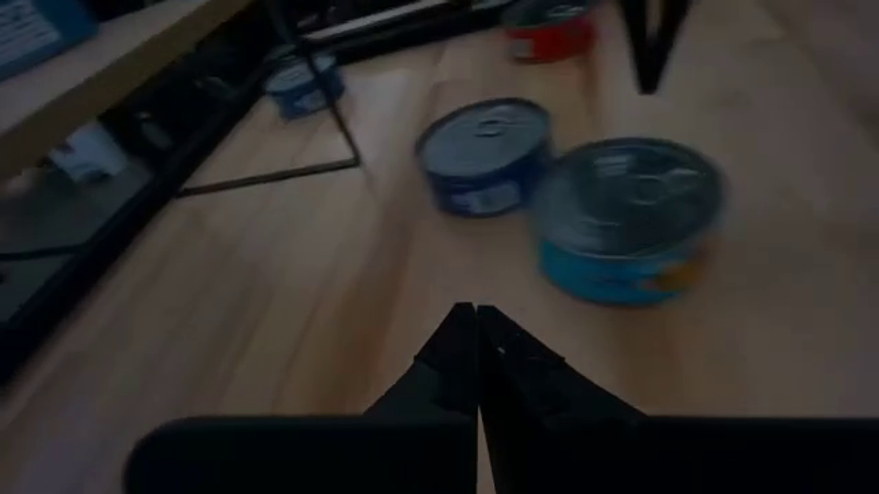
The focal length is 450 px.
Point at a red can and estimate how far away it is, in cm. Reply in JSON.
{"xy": [547, 25], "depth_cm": 36.8}
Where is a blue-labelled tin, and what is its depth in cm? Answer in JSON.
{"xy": [484, 150], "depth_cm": 26.2}
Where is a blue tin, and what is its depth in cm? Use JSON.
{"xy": [291, 84], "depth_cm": 44.7}
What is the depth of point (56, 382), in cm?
28.3
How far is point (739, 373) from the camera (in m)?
0.165
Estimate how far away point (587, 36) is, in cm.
37.9
